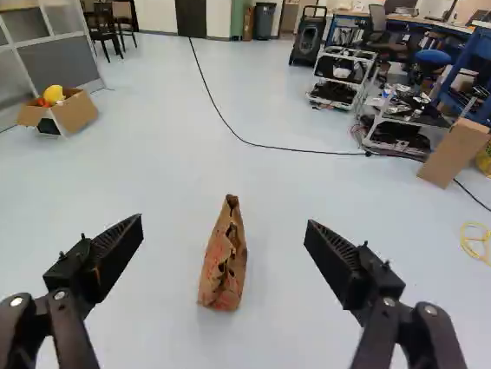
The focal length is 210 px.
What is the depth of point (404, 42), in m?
3.383
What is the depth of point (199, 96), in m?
2.721
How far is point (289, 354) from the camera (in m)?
0.762
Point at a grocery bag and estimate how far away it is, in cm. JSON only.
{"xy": [224, 259], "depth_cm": 70.8}
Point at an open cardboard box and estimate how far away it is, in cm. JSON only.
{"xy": [77, 115], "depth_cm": 190.8}
